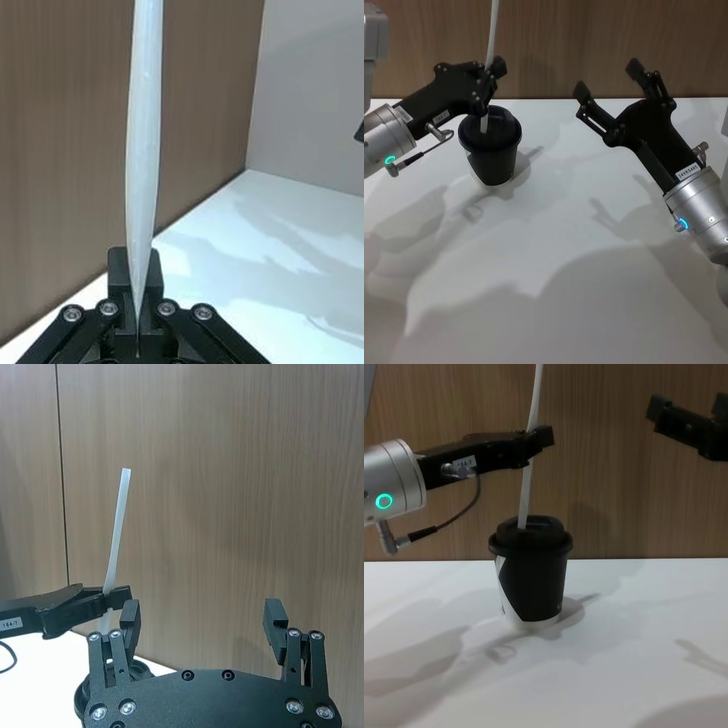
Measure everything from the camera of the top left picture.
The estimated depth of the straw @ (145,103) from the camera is 6 inches.
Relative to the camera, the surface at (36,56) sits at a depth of 14 inches.
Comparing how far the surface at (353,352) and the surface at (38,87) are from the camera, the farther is the surface at (353,352).
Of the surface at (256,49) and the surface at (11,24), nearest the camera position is the surface at (11,24).
